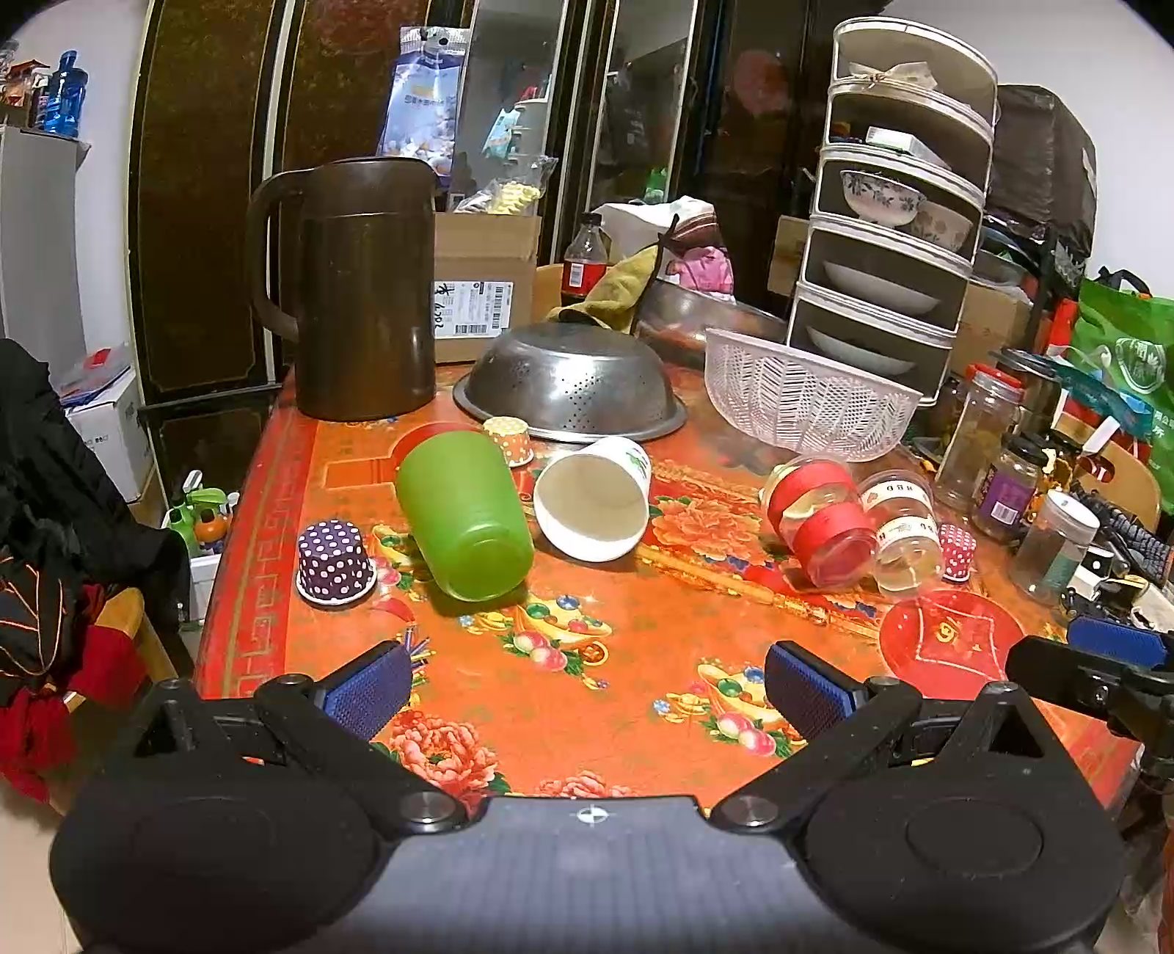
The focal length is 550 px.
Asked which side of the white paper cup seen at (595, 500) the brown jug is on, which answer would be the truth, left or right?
Left.
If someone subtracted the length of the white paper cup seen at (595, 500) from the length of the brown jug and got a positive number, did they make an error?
No.
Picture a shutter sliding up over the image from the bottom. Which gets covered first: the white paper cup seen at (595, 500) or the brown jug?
The white paper cup.
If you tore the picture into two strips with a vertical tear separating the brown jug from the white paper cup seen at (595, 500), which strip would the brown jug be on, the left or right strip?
Left.
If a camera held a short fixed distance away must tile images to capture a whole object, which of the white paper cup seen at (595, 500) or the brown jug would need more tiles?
The brown jug.
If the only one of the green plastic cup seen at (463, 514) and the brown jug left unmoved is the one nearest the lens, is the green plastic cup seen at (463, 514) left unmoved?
Yes.
